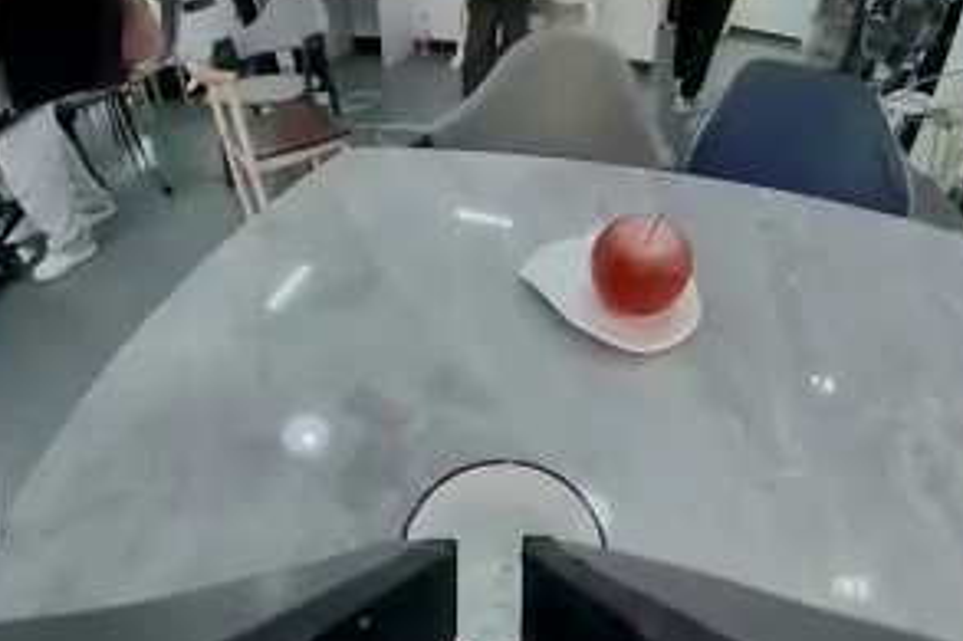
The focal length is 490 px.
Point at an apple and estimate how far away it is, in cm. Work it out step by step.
Location: (642, 254)
Endpoints: (642, 218), (642, 317)
Size in pixels = 317 − 218 = 99 px
Real size ≈ 7.6 cm
Distance from the camera = focal length × real size ÷ size in pixels = 490 × 7.6 ÷ 99 = 37.6 cm
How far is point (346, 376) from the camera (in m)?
0.357
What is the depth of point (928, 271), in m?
0.461
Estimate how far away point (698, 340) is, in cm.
38.5
